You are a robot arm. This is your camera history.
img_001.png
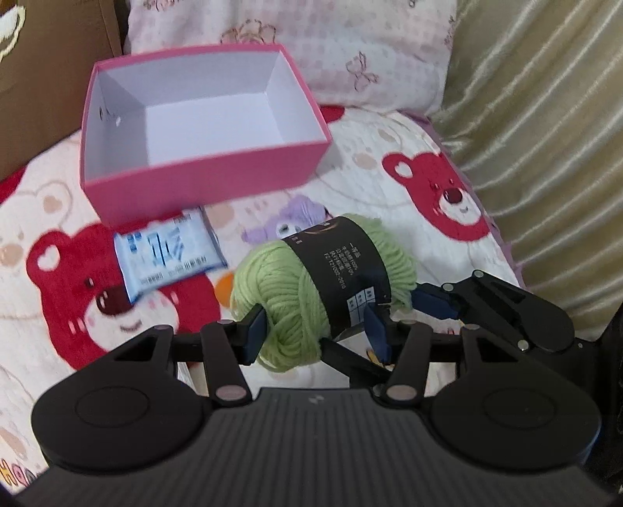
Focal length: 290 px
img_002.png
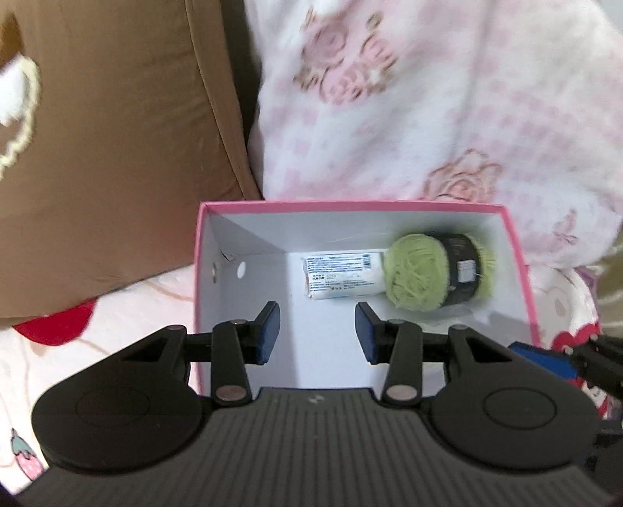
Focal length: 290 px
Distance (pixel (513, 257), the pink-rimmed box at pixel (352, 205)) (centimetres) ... 17
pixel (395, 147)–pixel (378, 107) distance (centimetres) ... 4
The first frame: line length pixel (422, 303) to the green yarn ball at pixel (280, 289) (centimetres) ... 10
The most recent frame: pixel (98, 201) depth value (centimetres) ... 17
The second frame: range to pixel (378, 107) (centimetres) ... 19
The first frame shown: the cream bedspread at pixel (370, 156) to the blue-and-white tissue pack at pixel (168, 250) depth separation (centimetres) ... 19
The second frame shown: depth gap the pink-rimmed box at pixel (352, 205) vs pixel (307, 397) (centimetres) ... 15
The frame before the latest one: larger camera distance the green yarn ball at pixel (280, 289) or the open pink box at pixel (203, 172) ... open pink box
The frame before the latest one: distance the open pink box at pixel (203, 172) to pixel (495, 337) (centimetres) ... 29
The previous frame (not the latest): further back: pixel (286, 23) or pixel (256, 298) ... pixel (286, 23)
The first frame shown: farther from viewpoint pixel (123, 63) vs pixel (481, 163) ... pixel (481, 163)
